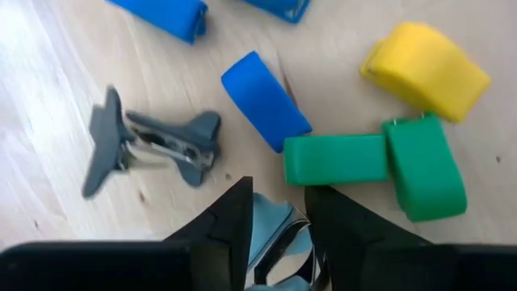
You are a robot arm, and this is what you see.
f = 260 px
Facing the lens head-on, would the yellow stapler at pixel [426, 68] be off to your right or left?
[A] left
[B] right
A
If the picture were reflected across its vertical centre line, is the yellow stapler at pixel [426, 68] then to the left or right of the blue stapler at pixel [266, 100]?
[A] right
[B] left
B
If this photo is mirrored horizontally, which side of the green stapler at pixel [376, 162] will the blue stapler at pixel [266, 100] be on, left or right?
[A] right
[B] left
A
